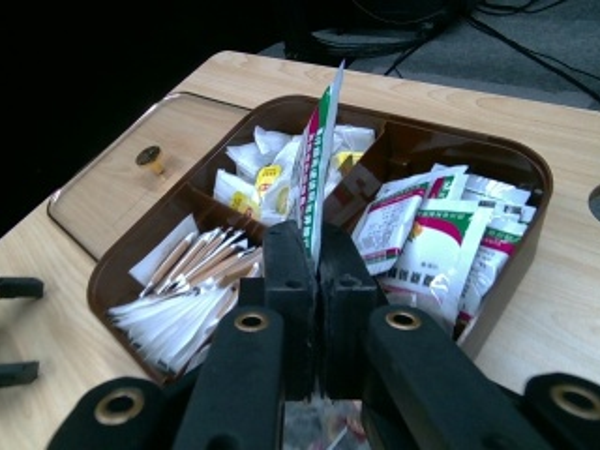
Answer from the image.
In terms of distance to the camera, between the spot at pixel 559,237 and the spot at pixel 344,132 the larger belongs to the spot at pixel 344,132.
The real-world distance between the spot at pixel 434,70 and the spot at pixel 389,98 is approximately 124.9 cm.
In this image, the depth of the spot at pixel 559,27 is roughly 146.1 cm.
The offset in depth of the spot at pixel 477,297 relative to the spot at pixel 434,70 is -129.0 cm.
